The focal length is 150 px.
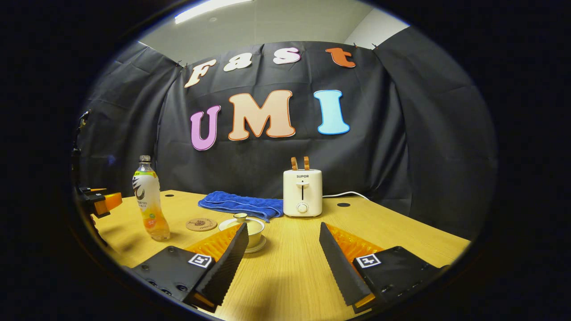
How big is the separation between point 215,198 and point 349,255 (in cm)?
63.0

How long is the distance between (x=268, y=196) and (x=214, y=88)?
3.225ft

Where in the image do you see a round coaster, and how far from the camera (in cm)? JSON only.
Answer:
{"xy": [201, 224], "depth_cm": 34.1}

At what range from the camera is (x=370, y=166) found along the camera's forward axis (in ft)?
2.29

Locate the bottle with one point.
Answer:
(150, 205)

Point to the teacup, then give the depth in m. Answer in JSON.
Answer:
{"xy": [253, 226], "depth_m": 0.252}

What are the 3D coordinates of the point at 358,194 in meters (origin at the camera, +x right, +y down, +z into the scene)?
(0.395, 0.185, 0.684)

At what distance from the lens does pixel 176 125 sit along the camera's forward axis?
878 mm

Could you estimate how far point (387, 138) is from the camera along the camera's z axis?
64.8 centimetres

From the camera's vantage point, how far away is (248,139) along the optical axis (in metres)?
0.84

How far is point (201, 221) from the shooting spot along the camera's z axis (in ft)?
1.17

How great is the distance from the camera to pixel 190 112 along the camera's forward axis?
2.956 ft

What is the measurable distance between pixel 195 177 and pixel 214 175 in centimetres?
17.7

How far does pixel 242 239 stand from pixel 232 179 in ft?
2.65

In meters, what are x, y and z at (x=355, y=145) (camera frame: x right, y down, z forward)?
(0.380, -0.112, 0.708)

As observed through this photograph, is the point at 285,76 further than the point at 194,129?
No

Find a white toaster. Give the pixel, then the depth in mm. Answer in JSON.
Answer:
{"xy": [303, 192], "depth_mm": 453}

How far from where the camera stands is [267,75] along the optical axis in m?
0.82

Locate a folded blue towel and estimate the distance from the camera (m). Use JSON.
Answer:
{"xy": [243, 205], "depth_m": 0.500}

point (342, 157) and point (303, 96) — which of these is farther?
point (303, 96)

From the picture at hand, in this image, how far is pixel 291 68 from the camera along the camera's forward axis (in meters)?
0.81

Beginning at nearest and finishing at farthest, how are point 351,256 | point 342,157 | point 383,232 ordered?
1. point 351,256
2. point 383,232
3. point 342,157
